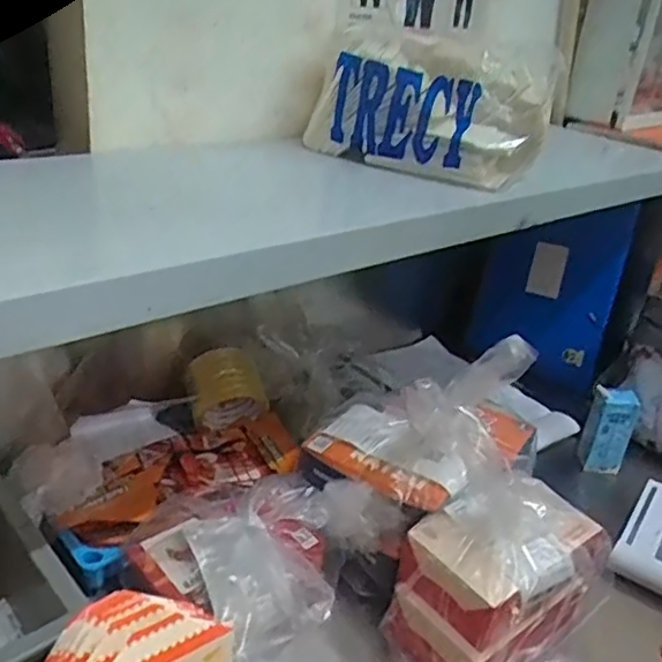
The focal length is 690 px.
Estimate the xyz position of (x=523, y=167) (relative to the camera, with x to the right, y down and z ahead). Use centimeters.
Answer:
(20.8, -17.7, 74.4)

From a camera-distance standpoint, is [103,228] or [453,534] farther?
[103,228]

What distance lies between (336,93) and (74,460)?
49.2 centimetres

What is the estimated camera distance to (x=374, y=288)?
132.7 centimetres

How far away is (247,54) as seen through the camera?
2.521ft

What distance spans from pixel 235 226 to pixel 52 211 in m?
0.198

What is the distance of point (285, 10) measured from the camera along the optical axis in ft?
2.592

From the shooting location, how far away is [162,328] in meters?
0.892

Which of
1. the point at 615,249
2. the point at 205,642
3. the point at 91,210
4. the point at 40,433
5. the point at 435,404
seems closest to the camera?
the point at 205,642

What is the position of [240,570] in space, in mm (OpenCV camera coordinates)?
(-79, 208, 595)

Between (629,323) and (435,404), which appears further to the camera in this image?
(629,323)

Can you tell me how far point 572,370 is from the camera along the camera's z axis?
3.750ft

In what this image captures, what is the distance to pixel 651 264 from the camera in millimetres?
1104

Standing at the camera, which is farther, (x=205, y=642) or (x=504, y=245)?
(x=504, y=245)

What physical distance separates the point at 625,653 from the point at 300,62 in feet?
2.552

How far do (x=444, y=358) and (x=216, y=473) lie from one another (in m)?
0.530

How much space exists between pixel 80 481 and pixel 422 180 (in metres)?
0.496

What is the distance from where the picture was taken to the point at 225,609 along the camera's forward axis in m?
0.566

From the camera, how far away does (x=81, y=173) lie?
714 millimetres

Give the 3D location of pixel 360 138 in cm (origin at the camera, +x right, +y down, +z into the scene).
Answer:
(3.3, -21.3, 76.1)

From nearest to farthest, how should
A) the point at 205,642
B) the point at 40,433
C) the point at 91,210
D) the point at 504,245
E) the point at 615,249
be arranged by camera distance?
the point at 205,642 < the point at 91,210 < the point at 40,433 < the point at 615,249 < the point at 504,245

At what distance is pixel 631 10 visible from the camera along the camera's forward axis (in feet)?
3.290

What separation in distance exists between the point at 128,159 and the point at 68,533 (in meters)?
0.396
